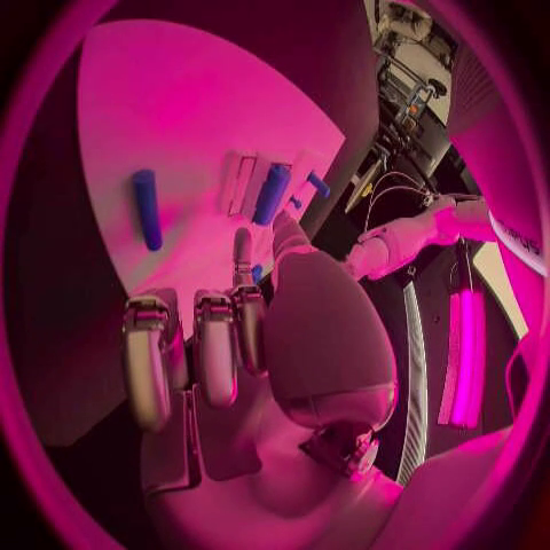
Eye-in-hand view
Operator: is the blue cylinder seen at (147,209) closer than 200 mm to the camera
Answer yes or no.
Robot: yes
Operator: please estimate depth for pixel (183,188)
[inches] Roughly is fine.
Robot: approximately 4 in
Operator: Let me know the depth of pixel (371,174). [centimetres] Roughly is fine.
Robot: approximately 130 cm
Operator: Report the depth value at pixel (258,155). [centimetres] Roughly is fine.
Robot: approximately 13 cm
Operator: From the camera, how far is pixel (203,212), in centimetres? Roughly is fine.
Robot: approximately 14 cm
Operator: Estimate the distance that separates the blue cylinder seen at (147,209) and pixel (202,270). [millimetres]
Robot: approximately 127 mm
